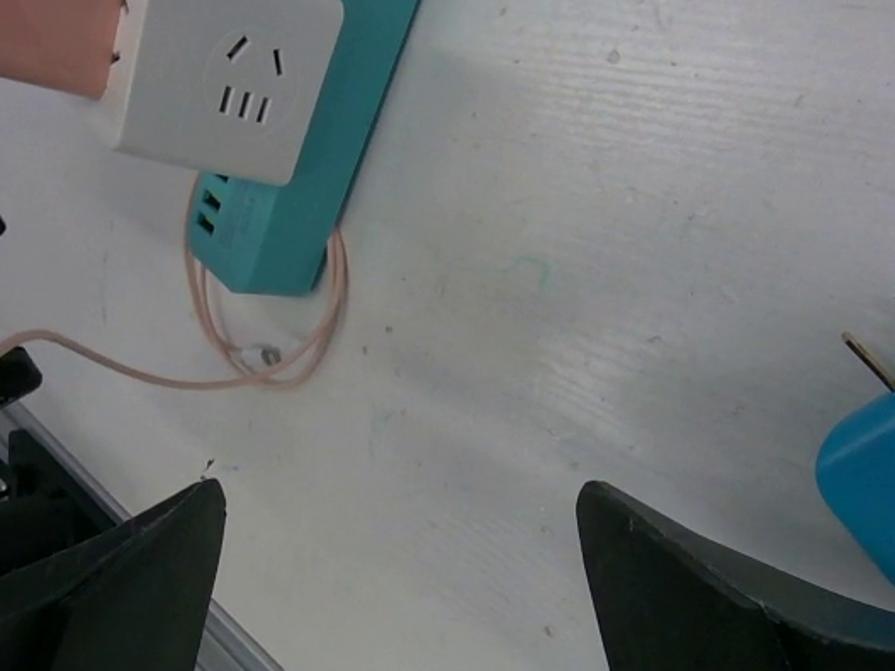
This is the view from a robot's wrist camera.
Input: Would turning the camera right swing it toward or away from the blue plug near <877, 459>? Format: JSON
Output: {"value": "toward"}
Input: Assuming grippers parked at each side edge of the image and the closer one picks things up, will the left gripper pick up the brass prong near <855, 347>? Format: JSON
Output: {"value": "no"}
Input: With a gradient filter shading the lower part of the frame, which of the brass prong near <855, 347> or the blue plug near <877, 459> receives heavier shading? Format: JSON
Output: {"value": "the blue plug"}
